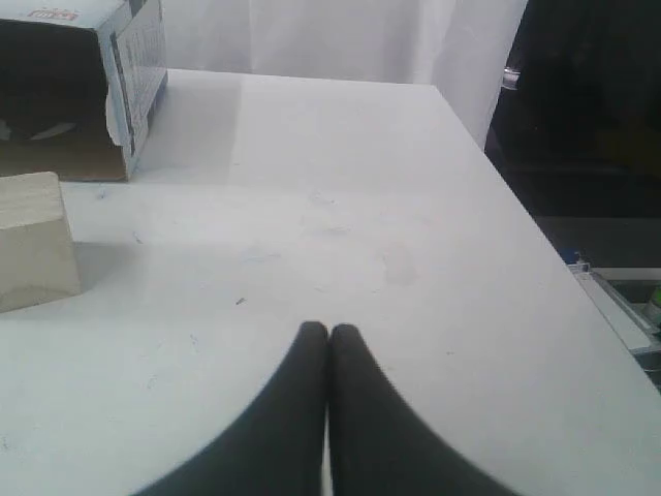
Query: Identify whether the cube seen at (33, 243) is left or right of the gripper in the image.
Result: left
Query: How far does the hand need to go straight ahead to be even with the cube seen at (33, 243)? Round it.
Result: 7 inches
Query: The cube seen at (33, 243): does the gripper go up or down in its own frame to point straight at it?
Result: down
